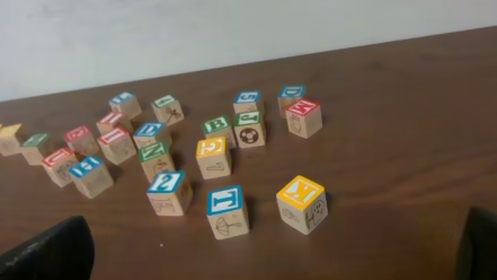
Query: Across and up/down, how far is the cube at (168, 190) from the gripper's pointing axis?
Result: Move 0.092 metres to the left and 0.129 metres down.
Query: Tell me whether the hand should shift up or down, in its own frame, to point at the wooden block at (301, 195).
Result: Move down.
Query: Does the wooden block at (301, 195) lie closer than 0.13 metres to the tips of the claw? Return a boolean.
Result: false
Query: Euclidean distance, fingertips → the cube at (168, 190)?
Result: Around 0.254 metres to the cube at (168, 190).
